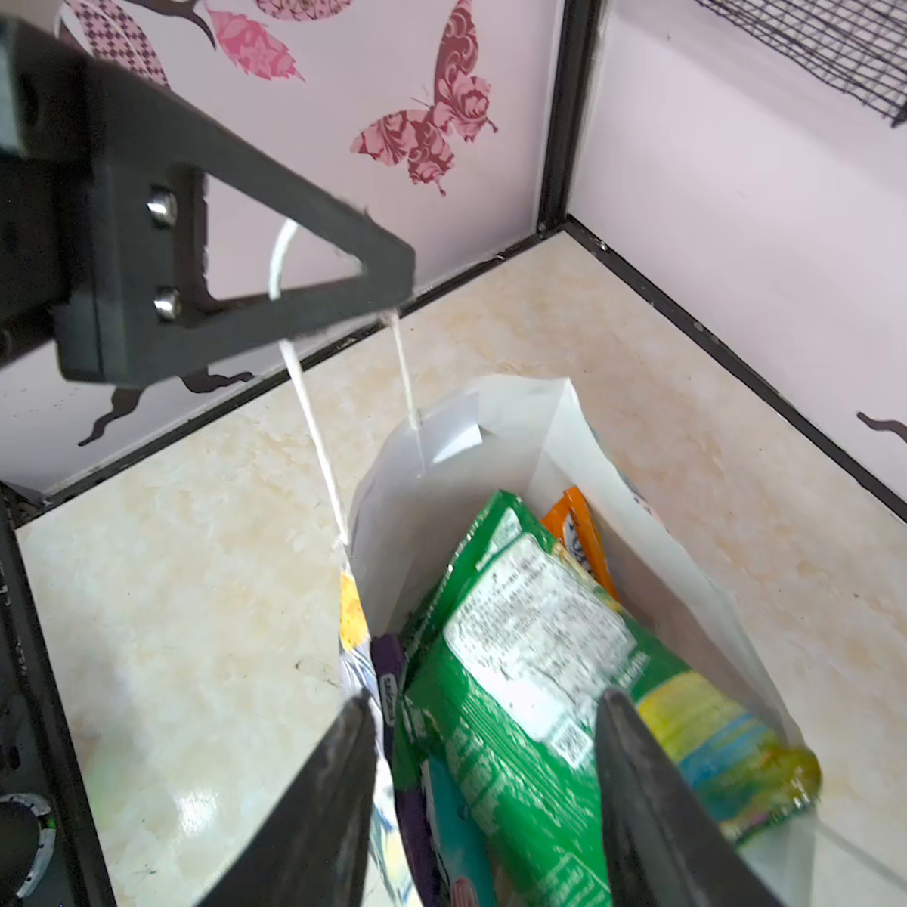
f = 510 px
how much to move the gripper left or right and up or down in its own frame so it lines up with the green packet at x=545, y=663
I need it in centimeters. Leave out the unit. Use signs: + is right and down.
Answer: [+2.3, +5.5]
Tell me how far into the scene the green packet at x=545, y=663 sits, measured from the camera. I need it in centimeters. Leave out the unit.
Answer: 17.1
